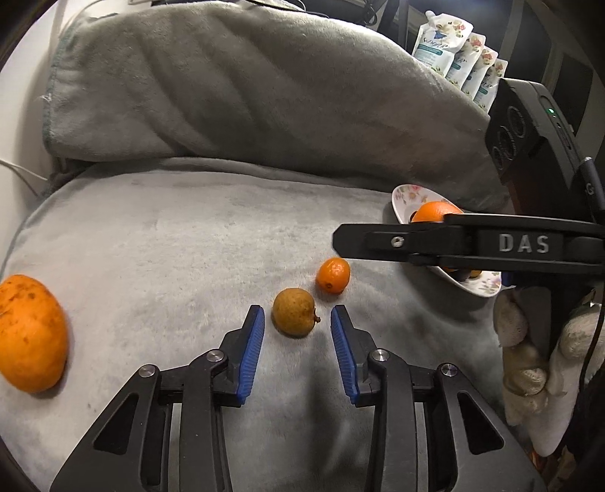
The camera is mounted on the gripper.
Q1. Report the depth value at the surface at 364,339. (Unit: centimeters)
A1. approx. 8.9 cm

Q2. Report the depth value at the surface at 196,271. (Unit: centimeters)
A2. approx. 15.2 cm

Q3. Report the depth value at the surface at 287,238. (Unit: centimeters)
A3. approx. 19.5 cm

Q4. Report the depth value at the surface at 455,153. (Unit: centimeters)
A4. approx. 27.0 cm

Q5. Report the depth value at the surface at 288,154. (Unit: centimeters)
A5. approx. 24.6 cm

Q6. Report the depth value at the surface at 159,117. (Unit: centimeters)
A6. approx. 17.8 cm

